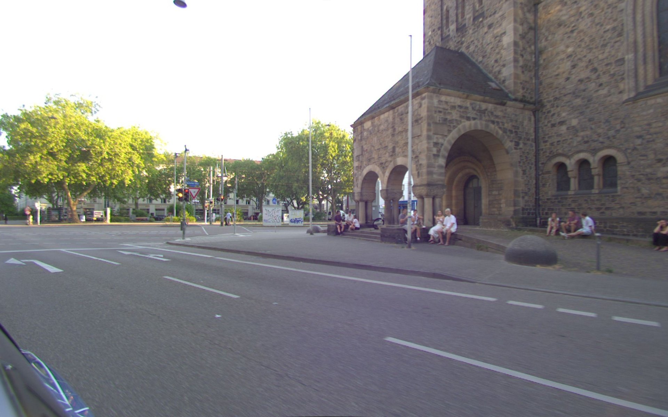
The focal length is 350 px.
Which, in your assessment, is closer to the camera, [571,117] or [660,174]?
[660,174]

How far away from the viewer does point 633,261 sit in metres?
9.24

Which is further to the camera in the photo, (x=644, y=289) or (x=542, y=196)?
(x=542, y=196)

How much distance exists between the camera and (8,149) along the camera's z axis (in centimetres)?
5978

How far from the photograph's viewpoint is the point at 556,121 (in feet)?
56.4

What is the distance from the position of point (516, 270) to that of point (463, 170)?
13182 mm

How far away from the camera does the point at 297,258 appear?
11.6 metres

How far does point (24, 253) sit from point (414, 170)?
16523 mm

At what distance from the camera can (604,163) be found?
50.8 feet

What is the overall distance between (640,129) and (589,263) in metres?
8.69

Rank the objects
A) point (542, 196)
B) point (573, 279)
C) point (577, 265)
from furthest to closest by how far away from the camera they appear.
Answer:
point (542, 196), point (577, 265), point (573, 279)

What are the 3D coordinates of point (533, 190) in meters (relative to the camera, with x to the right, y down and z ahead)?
(10.47, -0.82, 17.77)

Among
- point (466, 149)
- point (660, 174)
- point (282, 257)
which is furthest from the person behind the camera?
point (466, 149)

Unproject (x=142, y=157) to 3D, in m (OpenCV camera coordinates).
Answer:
(-31.29, -8.17, 58.18)

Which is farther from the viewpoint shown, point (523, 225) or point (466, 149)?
point (466, 149)

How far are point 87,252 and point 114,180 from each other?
60469mm

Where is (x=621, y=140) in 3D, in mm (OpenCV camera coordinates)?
(12319, -2738, 14595)

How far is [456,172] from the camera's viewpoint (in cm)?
2129

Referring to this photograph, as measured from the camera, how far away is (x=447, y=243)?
13606 mm

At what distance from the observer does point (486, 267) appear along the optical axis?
29.3 ft

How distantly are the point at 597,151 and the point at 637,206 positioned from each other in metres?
2.76

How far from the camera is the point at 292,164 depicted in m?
72.9

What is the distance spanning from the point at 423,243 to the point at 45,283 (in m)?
12.5
